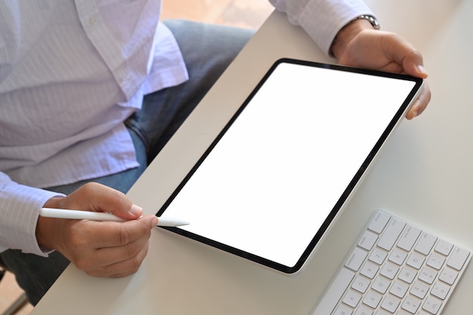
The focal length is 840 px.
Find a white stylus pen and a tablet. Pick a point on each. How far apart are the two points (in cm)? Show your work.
White stylus pen: at (101, 217), depth ≈ 85.8 cm
Tablet: at (290, 161), depth ≈ 88.5 cm
Offset in the image plane ≈ 20.2 cm
Depth offset = 88.5 − 85.8 = 2.7 cm
Total distance = √(offset in the image plane² + depth offset²) = √(20.2² + 2.7²) = 20.4 cm
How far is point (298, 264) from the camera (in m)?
0.807
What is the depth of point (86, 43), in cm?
105.1
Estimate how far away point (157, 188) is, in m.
0.945
